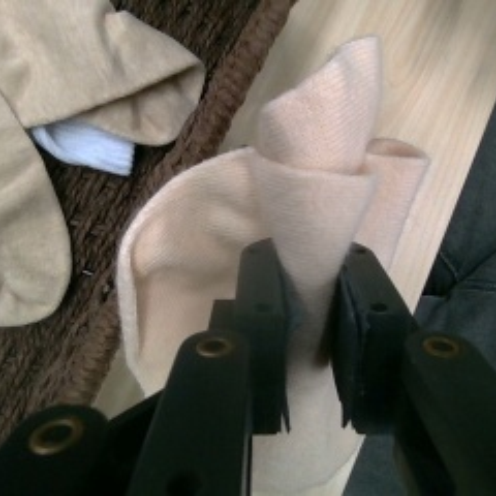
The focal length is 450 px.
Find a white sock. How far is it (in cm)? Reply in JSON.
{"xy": [75, 141], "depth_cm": 21.2}
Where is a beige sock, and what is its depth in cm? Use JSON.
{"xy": [75, 58], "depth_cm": 19.8}
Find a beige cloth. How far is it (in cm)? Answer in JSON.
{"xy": [317, 189], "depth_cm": 8.8}
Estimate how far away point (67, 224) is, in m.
0.22
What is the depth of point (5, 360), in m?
0.21
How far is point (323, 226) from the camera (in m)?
0.09
